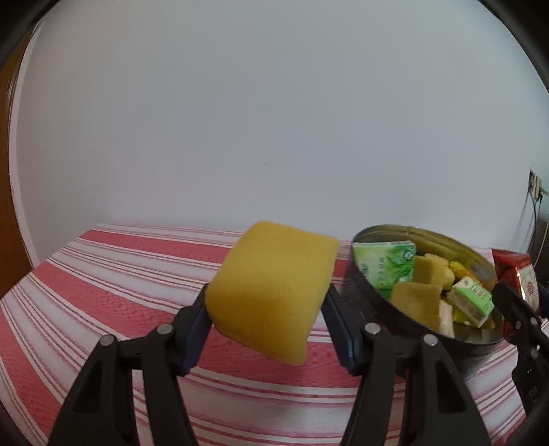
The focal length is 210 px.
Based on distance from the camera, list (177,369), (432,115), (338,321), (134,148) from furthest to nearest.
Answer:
1. (134,148)
2. (432,115)
3. (338,321)
4. (177,369)

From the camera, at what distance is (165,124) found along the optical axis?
398mm

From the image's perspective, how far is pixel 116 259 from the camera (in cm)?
34.7

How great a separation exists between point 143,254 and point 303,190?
14.20 inches

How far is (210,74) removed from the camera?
34.3cm

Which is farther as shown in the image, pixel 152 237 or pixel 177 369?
pixel 152 237

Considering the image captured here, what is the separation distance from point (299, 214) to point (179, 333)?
0.41m

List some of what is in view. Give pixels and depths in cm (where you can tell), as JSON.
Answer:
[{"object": "round tin", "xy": [377, 237]}, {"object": "yellow sponge", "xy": [275, 292], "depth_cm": 9.1}, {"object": "striped cloth", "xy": [103, 274]}]

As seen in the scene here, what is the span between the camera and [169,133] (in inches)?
16.02

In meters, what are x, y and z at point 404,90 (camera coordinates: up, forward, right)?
(0.284, 0.302, 0.275)

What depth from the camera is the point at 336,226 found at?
0.46 m

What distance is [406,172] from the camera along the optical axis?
1.270 ft

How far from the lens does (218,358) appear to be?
0.20 metres

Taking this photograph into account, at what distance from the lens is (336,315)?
0.284 feet

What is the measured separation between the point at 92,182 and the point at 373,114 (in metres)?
0.78

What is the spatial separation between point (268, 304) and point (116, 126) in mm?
599

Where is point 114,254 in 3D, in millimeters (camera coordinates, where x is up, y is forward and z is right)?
(-56, 362, -339)

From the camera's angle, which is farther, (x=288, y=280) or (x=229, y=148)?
(x=229, y=148)
